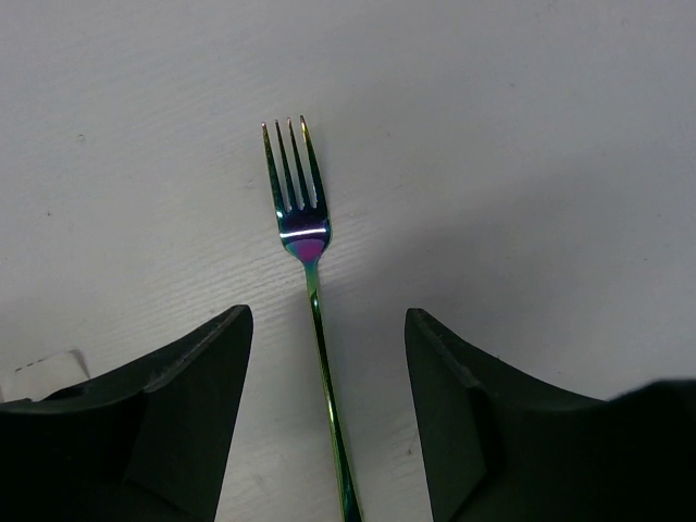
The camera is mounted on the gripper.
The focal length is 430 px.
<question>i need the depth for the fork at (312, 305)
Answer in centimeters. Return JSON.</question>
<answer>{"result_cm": 19.2}</answer>
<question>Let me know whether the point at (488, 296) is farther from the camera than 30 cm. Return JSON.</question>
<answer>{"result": false}</answer>
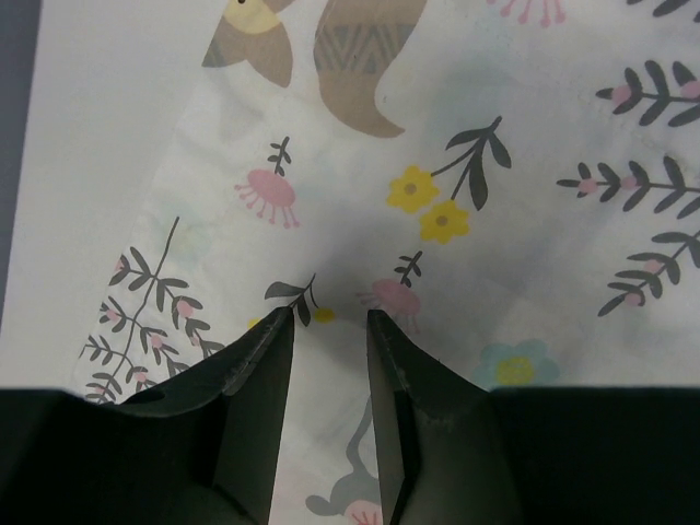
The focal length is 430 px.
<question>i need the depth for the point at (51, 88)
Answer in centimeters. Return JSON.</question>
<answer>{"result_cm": 15.5}</answer>
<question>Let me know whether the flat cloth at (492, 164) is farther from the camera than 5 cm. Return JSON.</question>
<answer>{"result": true}</answer>
